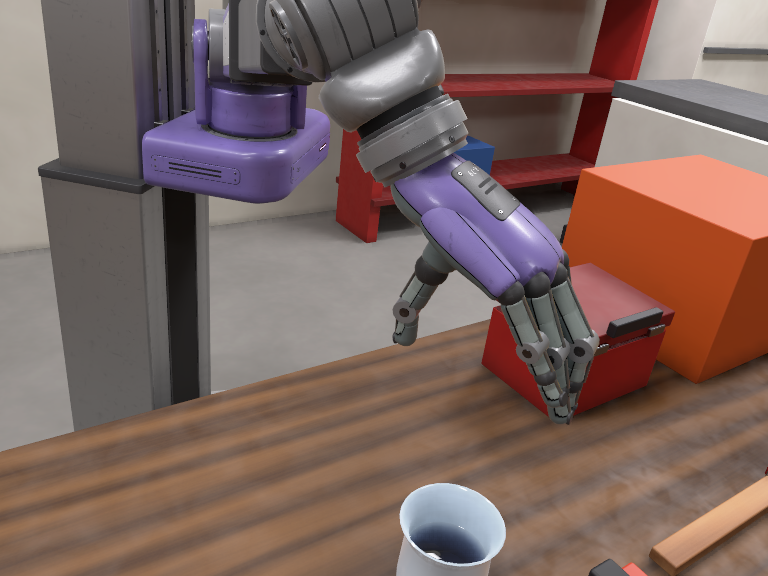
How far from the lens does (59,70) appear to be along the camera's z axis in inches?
41.54

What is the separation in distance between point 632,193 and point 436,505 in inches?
23.18

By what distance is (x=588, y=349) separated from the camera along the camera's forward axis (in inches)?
15.11

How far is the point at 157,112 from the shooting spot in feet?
3.652

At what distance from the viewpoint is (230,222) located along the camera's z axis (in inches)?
129.14

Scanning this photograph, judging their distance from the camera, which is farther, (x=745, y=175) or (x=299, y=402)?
(x=745, y=175)

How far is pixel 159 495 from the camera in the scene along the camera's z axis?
0.646 m

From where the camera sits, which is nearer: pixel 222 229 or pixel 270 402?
pixel 270 402

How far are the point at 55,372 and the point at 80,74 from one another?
1.337 metres

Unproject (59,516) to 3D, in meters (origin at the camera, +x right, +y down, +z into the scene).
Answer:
(-0.296, 0.208, 0.612)

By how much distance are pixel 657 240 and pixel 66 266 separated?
3.217ft

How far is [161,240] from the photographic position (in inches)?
47.27

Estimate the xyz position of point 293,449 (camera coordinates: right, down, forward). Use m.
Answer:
(-0.098, 0.174, 0.724)

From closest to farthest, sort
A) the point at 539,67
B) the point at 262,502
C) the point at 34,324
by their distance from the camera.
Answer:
the point at 262,502 → the point at 34,324 → the point at 539,67

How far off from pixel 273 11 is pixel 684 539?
0.603 meters

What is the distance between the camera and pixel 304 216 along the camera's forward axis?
3476mm

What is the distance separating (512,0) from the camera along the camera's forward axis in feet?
11.947

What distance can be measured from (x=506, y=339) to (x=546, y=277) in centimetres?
50.6

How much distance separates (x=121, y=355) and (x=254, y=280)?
1.547 m

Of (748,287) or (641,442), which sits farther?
(748,287)

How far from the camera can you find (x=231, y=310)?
256.0 cm

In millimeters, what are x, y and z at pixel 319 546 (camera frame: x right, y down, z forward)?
(-59, 237, 614)

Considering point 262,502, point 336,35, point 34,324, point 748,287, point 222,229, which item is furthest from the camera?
point 222,229
